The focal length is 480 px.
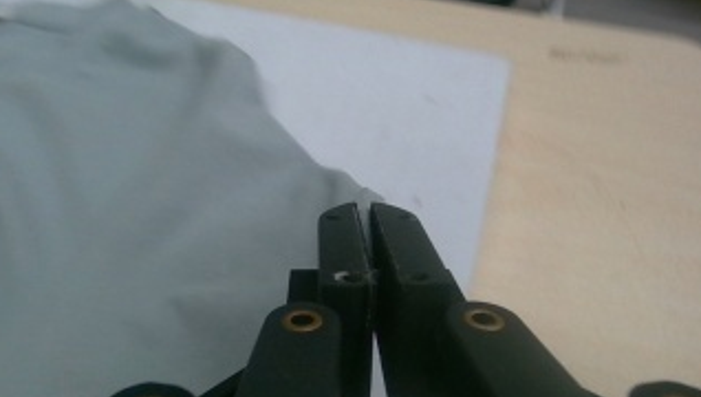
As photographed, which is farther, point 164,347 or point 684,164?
point 684,164

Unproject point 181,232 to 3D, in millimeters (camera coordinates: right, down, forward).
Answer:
(-61, 12, 168)

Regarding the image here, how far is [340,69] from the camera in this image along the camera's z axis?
24.3cm

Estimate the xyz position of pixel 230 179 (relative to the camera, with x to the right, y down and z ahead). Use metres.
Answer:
(-0.047, -0.007, 0.186)

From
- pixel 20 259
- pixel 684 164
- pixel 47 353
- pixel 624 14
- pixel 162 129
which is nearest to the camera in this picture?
pixel 47 353

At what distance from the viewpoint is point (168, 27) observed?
251 millimetres

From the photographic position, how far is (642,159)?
0.224 metres

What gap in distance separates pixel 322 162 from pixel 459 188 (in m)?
0.055

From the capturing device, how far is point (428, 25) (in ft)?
1.004

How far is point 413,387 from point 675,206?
180 millimetres

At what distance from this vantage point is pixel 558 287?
0.172 metres

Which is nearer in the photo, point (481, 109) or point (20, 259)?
point (20, 259)

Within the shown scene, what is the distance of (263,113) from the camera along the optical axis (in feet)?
0.708

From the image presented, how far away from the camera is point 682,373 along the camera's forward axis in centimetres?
15.5

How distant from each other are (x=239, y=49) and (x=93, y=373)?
0.173 metres

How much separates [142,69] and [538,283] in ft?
0.667

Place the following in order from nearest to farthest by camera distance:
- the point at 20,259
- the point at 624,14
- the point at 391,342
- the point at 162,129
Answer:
the point at 391,342, the point at 20,259, the point at 162,129, the point at 624,14

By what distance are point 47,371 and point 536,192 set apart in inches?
7.29

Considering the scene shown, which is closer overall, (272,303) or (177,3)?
(272,303)

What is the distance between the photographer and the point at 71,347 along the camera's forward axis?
0.130m

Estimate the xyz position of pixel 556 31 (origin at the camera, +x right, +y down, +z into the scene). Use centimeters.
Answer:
(12.7, -10.3, 30.8)

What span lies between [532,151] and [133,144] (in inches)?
6.91

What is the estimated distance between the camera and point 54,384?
0.391 feet
